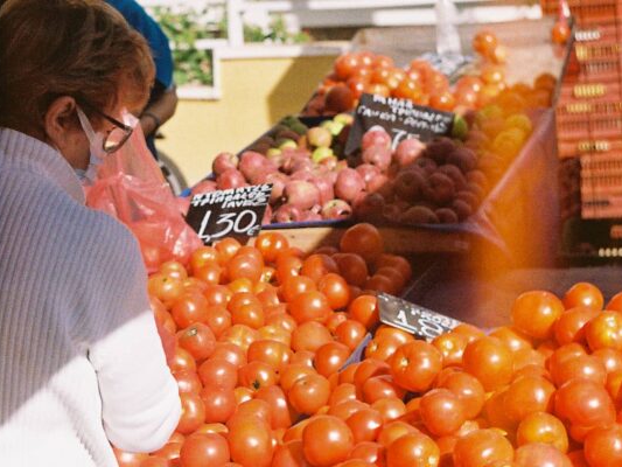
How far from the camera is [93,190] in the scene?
3.74 m

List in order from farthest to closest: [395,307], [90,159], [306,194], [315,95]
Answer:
[315,95] > [306,194] > [395,307] > [90,159]

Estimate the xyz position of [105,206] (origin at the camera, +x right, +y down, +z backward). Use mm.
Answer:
(-709, -95, -3738)

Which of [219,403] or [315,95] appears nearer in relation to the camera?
[219,403]

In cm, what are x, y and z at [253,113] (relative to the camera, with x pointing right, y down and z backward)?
(-47, -98, -895)

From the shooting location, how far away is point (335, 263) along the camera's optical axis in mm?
3838

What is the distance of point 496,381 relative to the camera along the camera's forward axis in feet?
8.43

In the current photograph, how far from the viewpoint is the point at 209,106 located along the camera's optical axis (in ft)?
29.8

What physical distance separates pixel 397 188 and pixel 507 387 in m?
2.23

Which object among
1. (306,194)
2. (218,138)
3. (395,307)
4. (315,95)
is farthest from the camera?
(218,138)

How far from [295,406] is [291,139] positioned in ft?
9.67

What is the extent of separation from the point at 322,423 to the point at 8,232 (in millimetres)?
979

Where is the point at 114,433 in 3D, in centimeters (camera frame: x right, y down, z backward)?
(-33, 34, -185)

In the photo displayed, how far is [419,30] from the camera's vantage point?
290 inches

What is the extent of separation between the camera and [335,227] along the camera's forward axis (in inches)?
170

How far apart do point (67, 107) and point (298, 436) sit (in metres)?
1.11

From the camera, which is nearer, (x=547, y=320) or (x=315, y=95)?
(x=547, y=320)

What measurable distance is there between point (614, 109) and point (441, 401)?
4.36 m

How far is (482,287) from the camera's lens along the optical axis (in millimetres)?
3878

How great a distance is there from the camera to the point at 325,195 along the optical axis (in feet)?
15.7

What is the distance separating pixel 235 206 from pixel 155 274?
2.30 feet

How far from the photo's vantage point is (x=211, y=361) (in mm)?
3039

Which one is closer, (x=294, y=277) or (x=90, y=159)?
(x=90, y=159)
